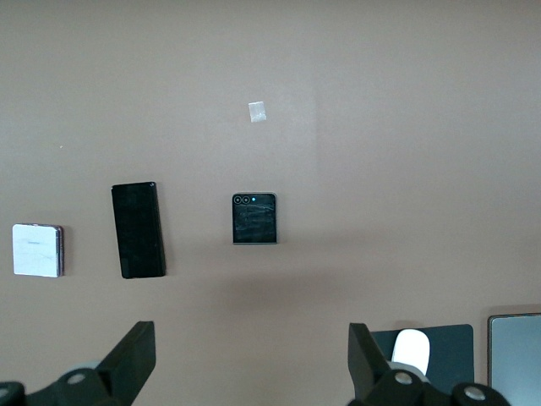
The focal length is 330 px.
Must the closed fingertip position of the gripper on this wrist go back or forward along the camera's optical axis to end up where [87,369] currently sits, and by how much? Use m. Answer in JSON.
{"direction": "back", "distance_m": 0.054}

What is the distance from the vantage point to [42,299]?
0.560 meters

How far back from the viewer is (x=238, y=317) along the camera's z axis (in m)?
0.557

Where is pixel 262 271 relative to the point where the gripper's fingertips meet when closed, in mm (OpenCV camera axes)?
(-7, 47, 384)

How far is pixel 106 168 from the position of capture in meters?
0.533

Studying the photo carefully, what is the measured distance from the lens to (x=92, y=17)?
50.3 cm

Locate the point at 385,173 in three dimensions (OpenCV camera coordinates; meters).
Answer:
(0.180, -0.053, 0.526)

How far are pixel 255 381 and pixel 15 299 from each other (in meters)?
0.438

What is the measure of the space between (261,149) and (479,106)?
1.150 feet

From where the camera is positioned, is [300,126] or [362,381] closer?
[362,381]

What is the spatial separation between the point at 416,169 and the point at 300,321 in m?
0.316

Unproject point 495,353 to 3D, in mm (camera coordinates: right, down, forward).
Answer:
(378, 250, 551)

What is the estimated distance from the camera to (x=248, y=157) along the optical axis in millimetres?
527

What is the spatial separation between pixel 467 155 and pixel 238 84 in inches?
15.04

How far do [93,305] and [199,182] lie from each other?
28.4 cm

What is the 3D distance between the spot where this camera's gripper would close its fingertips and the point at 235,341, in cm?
43.5

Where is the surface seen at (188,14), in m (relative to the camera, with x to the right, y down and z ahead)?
(-0.131, -0.296, 0.501)

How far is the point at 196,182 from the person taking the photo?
1.749 feet

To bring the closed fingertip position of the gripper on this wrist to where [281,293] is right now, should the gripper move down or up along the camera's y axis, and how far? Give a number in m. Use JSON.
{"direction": "down", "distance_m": 0.084}

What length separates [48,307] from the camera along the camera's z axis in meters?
0.561

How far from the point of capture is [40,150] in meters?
0.530

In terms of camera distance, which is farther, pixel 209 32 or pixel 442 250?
pixel 442 250

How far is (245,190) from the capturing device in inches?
21.01

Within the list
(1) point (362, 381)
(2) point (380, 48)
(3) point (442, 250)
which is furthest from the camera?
(3) point (442, 250)

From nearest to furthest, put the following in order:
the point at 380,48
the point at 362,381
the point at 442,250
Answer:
the point at 362,381
the point at 380,48
the point at 442,250

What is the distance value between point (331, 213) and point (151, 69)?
36.6cm
